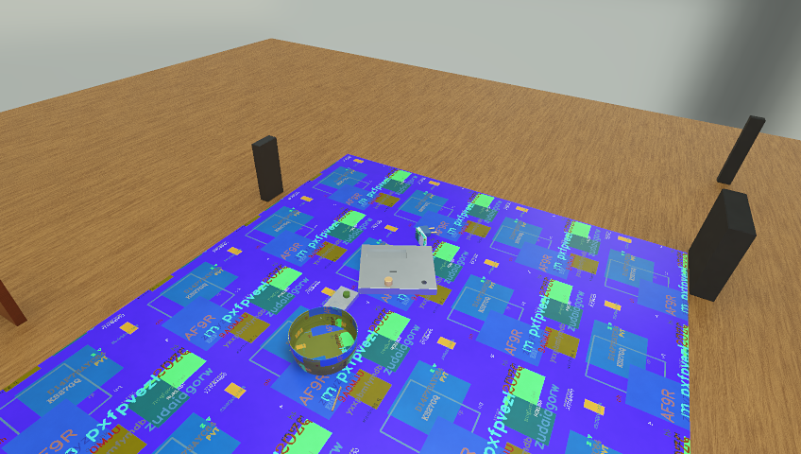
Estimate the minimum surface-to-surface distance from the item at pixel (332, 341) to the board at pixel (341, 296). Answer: about 26 mm
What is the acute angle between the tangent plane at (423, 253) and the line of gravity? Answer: about 90°
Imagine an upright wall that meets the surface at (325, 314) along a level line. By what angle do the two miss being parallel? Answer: about 5°
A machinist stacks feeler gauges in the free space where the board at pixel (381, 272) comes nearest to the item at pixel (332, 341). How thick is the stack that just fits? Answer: about 103 mm
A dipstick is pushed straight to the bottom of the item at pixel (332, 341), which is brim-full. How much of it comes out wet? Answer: about 48 mm
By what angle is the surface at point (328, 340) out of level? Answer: about 0°
